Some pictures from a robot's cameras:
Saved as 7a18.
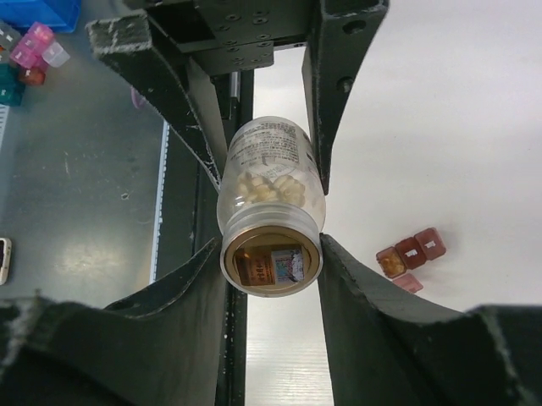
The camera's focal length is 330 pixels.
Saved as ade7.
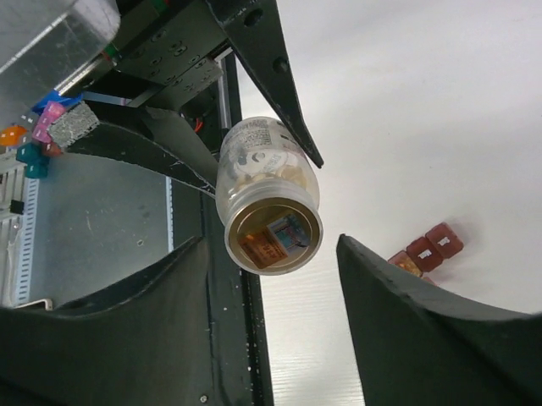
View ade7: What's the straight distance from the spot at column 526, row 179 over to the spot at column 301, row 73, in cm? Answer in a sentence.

The 3D distance between the spot at column 526, row 179 and the spot at column 301, row 73 comes to 35.9 cm.

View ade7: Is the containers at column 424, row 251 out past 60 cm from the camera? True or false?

false

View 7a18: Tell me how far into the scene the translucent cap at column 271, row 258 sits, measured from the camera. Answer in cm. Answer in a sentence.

From where the picture was taken, the translucent cap at column 271, row 258 is about 13.0 cm away.

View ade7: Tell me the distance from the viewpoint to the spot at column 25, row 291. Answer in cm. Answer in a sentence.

Looking through the camera, the spot at column 25, row 291 is about 65.3 cm away.

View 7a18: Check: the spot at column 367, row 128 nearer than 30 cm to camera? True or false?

false

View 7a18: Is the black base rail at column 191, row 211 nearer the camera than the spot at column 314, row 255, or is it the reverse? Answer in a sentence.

For the black base rail at column 191, row 211 versus the spot at column 314, row 255, closer to the camera is the spot at column 314, row 255.

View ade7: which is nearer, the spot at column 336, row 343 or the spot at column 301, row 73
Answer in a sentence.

Out of the spot at column 336, row 343 and the spot at column 301, row 73, closest to the camera is the spot at column 336, row 343.

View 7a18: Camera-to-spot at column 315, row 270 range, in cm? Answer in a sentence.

The spot at column 315, row 270 sits 13.2 cm from the camera.

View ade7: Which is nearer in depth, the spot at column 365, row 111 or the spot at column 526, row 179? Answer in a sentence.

Out of the spot at column 365, row 111 and the spot at column 526, row 179, closest to the camera is the spot at column 526, row 179.

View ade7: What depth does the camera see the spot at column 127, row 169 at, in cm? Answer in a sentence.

Relative to the camera, the spot at column 127, row 169 sits at a depth of 63.3 cm.

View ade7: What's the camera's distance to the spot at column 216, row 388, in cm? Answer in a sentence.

Relative to the camera, the spot at column 216, row 388 sits at a depth of 47.2 cm.

